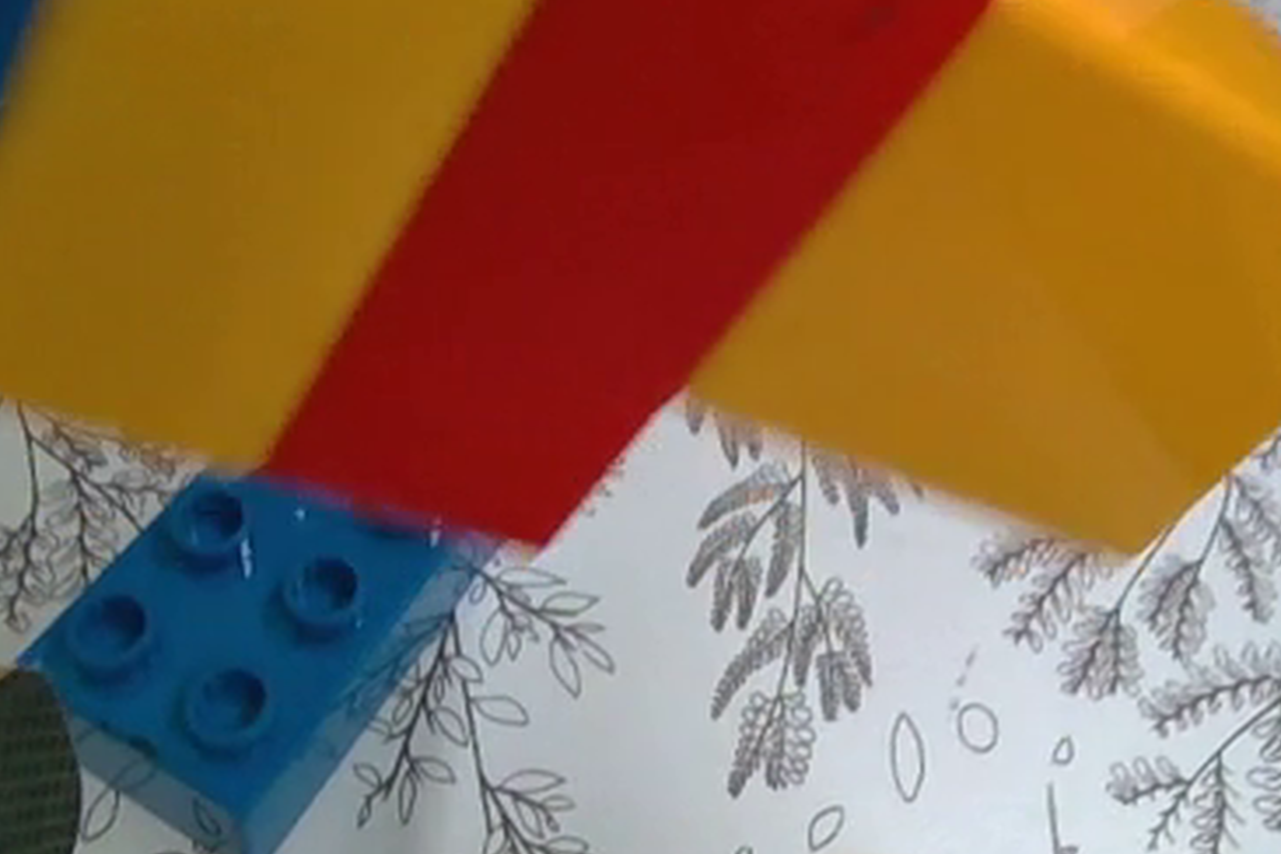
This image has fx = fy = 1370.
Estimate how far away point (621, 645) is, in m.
0.18
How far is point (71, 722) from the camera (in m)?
0.15
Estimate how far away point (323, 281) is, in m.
0.07
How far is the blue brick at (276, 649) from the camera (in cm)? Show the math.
True size ≈ 3.4 cm
Edges: (135, 543), (369, 720)
Size in pixels = √((369 - 135)² + (720 - 543)²) = 293 px
Depth = focal length × true size / size in pixels = 1370 × 3.4 / 293 = 15.9 cm
